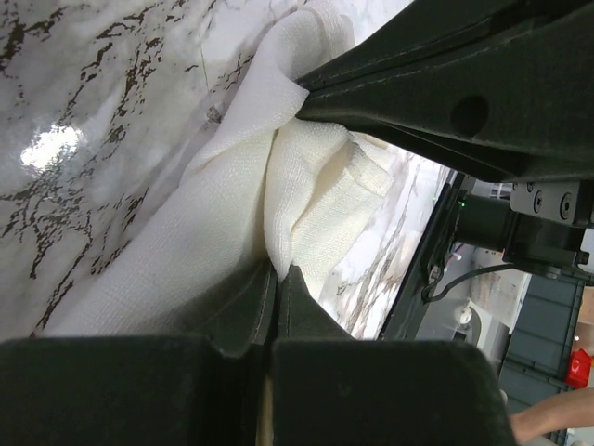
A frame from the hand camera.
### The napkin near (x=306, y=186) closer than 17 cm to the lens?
yes

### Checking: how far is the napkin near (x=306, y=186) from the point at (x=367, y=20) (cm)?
Just about 10.8 cm.

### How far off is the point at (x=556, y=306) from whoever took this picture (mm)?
Estimated at 2092 mm.

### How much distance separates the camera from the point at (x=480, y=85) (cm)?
Roughly 6.8 cm from the viewpoint.

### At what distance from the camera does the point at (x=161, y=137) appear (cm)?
It's 10.2 cm away.

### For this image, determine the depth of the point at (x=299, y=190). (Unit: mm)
Roughly 125 mm from the viewpoint.

